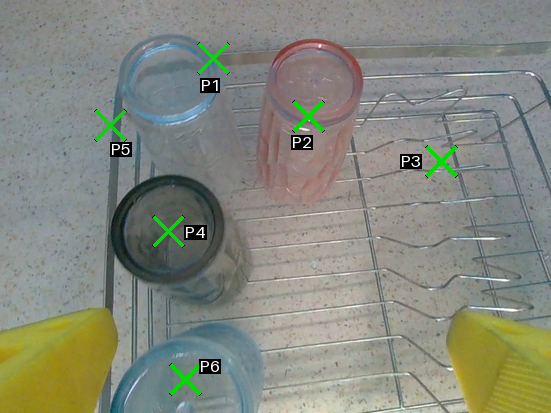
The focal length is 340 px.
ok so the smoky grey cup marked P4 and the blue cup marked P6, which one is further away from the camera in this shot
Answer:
It would be the smoky grey cup.
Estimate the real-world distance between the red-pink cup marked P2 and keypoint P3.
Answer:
I'd say 10 in.
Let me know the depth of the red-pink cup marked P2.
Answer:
Roughly 8 in.
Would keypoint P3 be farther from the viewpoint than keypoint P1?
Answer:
Yes.
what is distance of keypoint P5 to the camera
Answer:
I'd say 15 in.
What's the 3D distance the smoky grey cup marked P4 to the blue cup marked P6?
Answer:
I get 3 in.
